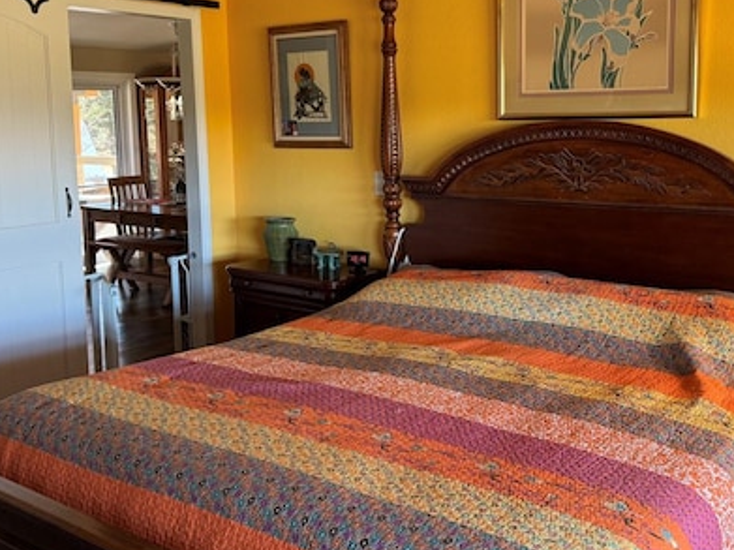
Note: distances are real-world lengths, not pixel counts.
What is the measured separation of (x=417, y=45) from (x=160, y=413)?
7.04 feet

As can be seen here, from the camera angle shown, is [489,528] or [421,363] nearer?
[489,528]

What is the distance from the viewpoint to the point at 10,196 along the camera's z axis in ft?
11.7

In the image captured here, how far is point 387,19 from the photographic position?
3.54 metres

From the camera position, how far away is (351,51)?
3824 millimetres

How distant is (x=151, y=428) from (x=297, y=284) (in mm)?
1729

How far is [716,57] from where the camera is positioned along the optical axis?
2.81m

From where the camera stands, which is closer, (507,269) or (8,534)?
(8,534)

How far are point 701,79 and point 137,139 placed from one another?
7.46 metres

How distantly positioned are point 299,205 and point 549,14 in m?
1.64

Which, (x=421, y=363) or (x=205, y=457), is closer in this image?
(x=205, y=457)

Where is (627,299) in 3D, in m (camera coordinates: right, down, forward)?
(0.88, 0.08, 2.69)

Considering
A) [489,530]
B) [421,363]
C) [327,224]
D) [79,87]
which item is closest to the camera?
[489,530]

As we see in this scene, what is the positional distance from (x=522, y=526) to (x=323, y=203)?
2.77 m

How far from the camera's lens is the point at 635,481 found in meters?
1.67

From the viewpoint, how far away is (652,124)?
297 centimetres

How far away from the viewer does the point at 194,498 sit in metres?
1.71

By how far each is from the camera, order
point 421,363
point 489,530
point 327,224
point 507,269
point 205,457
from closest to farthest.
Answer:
point 489,530, point 205,457, point 421,363, point 507,269, point 327,224

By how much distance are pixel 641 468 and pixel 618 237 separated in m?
1.47

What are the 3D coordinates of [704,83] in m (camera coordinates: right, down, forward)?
(1.23, -0.69, 2.84)

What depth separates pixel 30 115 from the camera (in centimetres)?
358

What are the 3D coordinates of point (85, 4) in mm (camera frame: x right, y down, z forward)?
(-1273, -1227, 3669)

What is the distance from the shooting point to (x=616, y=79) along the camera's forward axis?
3012 mm
